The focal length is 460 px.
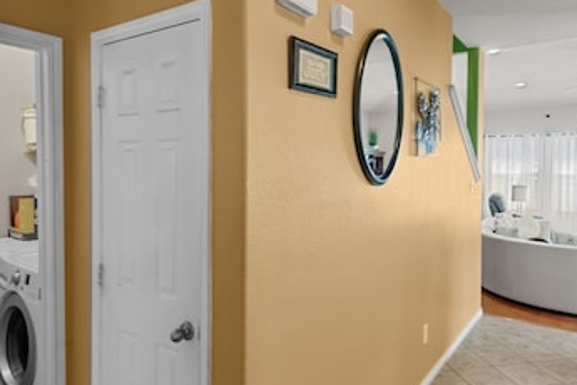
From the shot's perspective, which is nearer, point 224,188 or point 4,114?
point 224,188

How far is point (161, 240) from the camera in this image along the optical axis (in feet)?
5.40

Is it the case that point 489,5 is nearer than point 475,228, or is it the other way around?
point 489,5

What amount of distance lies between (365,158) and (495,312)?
3.29 metres

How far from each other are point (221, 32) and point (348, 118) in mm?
678

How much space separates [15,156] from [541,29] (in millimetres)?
4054

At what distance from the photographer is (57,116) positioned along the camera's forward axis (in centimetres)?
192

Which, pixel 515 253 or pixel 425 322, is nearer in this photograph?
pixel 425 322

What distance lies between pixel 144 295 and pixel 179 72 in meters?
0.81

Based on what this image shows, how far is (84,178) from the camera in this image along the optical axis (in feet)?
6.31

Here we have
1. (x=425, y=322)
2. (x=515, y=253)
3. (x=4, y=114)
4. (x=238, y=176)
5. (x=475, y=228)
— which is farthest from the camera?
(x=515, y=253)

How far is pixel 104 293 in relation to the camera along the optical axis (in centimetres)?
188

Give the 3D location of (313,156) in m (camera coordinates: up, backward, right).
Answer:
(0.13, -1.66, 0.10)

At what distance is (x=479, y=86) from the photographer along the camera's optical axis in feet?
13.4

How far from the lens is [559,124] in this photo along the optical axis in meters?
7.68

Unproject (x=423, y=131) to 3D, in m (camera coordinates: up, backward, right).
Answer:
(0.37, -2.65, 0.81)

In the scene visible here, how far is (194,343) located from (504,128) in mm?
8247

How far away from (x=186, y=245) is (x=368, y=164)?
0.86 metres

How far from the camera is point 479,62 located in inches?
160

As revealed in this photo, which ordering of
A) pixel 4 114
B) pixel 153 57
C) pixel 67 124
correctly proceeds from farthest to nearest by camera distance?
pixel 4 114 > pixel 67 124 > pixel 153 57

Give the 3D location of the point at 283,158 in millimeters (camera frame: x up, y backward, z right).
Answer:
(117, -1519, -11)

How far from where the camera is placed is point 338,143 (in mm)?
1811

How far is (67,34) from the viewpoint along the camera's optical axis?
1946 mm
